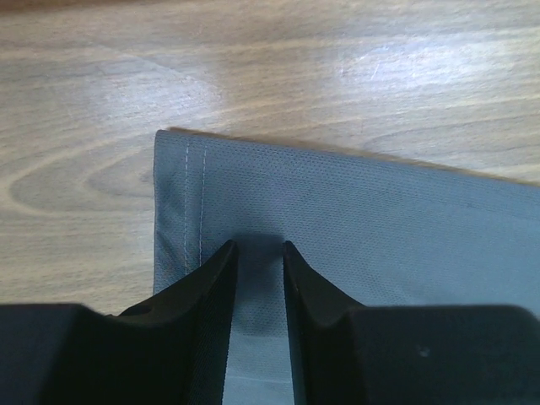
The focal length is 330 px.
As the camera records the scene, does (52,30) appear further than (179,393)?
Yes

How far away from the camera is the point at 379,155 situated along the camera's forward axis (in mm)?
145

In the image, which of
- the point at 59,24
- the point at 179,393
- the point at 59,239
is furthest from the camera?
the point at 59,239

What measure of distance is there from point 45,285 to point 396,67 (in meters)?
0.186

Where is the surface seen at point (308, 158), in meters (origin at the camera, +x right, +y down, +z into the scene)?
(0.015, -0.020, 0.140)

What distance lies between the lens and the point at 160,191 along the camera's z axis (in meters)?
0.142

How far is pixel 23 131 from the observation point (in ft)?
0.435

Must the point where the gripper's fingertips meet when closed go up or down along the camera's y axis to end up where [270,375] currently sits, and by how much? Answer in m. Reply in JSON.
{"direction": "down", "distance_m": 0.072}

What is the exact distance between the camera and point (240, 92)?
133 mm

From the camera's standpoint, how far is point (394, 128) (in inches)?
5.56

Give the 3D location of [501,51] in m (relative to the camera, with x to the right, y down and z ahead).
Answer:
(0.094, -0.063, 0.133)

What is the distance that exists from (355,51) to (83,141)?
0.116m

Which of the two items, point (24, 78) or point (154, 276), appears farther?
point (154, 276)

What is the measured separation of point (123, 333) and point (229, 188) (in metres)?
0.102

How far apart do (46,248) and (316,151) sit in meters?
0.130

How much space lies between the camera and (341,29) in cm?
12.7

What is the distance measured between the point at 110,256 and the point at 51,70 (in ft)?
0.265

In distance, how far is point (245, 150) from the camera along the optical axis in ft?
0.452

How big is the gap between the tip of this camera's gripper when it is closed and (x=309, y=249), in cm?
2.4

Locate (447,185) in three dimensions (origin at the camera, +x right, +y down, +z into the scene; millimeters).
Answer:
(79, -10, 148)

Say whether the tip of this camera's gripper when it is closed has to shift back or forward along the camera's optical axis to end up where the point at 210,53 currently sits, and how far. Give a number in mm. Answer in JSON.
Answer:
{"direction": "back", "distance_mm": 22}

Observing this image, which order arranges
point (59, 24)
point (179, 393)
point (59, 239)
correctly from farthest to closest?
1. point (59, 239)
2. point (59, 24)
3. point (179, 393)

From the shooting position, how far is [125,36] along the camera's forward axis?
12.4 cm

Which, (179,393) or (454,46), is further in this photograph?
(454,46)

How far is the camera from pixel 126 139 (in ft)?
0.446

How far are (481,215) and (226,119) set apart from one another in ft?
0.411

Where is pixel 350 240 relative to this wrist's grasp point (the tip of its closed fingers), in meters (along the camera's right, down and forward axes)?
(0.043, -0.003, 0.005)
